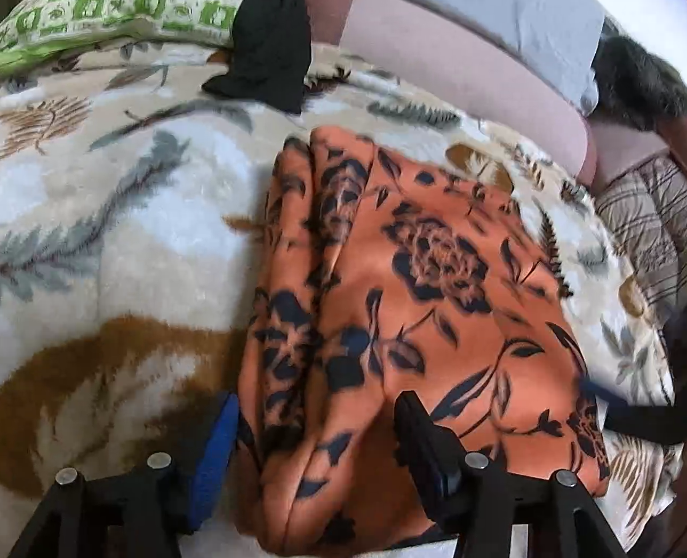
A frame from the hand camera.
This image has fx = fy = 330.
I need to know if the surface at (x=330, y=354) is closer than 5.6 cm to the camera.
No.
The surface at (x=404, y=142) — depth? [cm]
38.6
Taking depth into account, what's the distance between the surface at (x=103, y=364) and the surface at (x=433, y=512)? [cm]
13.7
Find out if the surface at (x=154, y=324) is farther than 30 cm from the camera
No.
